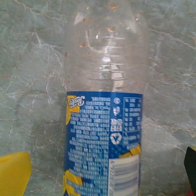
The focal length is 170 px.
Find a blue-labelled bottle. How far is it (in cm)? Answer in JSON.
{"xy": [102, 131], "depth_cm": 10.2}
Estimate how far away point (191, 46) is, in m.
0.182
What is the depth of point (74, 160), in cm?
10.6
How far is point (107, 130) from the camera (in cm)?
10.2
